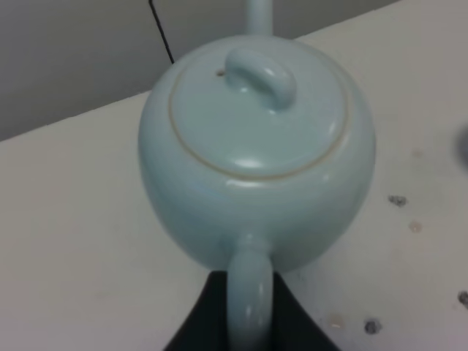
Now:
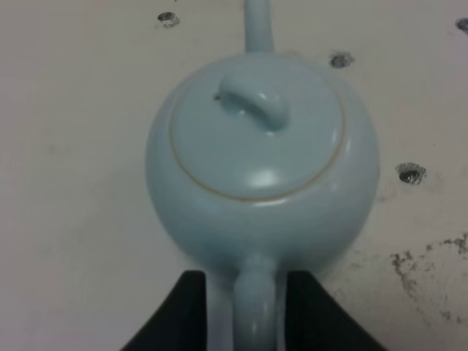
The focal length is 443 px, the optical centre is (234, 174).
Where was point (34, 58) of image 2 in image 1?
[153, 289]
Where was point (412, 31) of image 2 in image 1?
[444, 297]
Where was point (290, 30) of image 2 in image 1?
[351, 284]
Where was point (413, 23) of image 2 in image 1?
[444, 289]
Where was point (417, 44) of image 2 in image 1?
[448, 310]
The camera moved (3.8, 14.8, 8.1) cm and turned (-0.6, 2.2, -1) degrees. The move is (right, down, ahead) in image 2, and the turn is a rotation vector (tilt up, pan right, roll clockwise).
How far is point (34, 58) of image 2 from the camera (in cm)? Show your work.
Same point in image 1: (153, 289)
Lens distortion: small
Corrected for the turn = (153, 289) rotated by (0.6, -2.2, 1) degrees = (134, 283)
Parallax in y = 283 − 58 = 225 px
Pixels from centre = 283 − 174 = 109 px
Depth = (focal length × move down − pixels from centre × move ahead) ÷ parallax = (443 × 14.8 − 109 × 8.1) ÷ 225 = (6556.4 − 882.9) ÷ 225 = 5673.5 ÷ 225 = 25.2 cm
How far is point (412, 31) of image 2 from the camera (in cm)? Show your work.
Same point in image 1: (444, 297)
Lens distortion: small
Corrected for the turn = (444, 297) rotated by (0.6, -2.2, 1) degrees = (421, 293)
Parallax in y = 293 − 31 = 262 px
Pixels from centre = 293 − 174 = 119 px
Depth = (focal length × move down − pixels from centre × move ahead) ÷ parallax = (443 × 14.8 − 119 × 8.1) ÷ 262 = (6556.4 − 963.9) ÷ 262 = 5592.5 ÷ 262 = 21.3 cm
